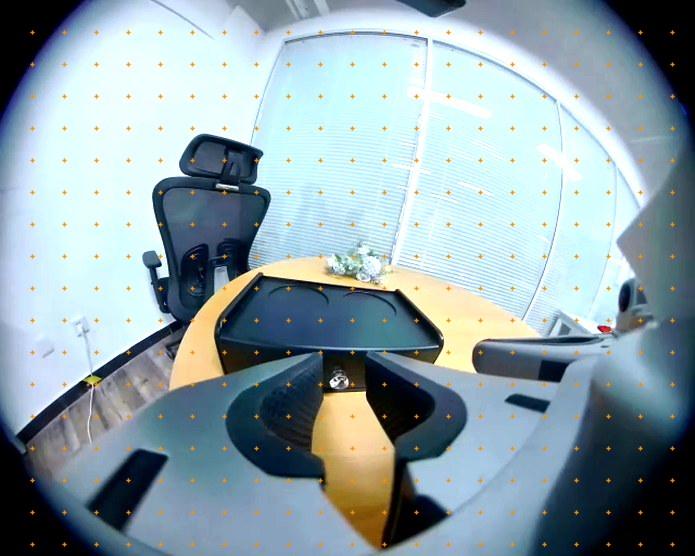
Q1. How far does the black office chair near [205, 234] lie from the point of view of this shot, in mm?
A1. 522 mm

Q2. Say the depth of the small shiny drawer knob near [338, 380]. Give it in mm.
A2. 134 mm

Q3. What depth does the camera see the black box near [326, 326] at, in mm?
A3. 163 mm

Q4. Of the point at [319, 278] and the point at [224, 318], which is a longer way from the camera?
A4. the point at [319, 278]

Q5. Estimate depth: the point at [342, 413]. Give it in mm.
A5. 133 mm

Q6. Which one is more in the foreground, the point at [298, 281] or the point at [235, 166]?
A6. the point at [298, 281]

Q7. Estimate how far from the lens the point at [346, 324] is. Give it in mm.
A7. 174 mm

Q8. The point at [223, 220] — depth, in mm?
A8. 552 mm

